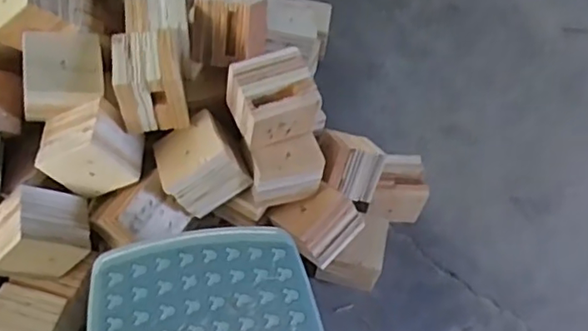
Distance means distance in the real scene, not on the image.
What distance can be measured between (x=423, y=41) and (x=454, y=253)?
55.1cm

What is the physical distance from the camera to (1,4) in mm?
828

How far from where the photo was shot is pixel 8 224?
78.0 centimetres

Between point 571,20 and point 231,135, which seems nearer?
point 231,135

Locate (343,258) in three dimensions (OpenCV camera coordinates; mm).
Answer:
(74, 139, 910)

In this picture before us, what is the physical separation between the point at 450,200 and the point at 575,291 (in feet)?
0.819

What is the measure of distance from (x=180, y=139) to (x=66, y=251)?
8.30 inches

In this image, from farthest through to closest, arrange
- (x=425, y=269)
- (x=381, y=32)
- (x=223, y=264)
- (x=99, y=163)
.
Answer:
(x=381, y=32)
(x=425, y=269)
(x=99, y=163)
(x=223, y=264)

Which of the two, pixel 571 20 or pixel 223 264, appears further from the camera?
pixel 571 20

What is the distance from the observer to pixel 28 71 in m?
0.779

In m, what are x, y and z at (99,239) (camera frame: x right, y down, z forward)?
(-0.264, 0.100, 0.825)

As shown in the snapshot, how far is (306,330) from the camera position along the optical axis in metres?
0.595

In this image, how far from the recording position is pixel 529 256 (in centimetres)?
103.1

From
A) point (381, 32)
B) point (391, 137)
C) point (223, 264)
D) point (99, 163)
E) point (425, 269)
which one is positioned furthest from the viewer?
point (381, 32)

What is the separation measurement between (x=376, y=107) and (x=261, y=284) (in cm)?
67.7

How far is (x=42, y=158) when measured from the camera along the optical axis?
2.593ft

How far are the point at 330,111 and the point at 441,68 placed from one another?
0.303 metres

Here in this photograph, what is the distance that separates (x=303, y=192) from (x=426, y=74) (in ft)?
1.897

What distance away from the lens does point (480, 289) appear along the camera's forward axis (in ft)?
3.240

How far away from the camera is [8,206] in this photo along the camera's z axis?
80.9 centimetres

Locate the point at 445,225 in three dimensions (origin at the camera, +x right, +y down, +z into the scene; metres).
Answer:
(0.262, 0.105, 1.054)

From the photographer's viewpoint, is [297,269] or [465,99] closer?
[297,269]

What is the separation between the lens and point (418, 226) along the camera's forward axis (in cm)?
104.9
